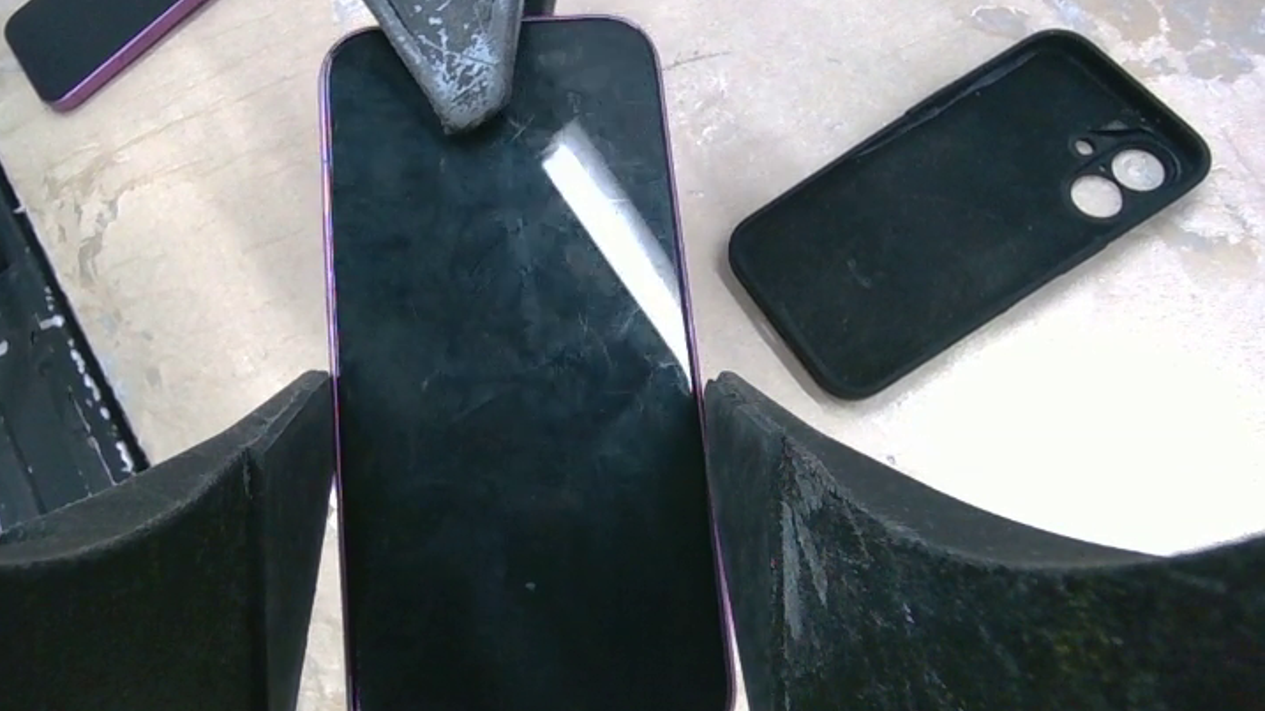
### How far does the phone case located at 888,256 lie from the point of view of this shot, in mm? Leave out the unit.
269

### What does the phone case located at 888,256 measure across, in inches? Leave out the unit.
3.0

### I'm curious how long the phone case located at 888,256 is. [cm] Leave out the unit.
15.2

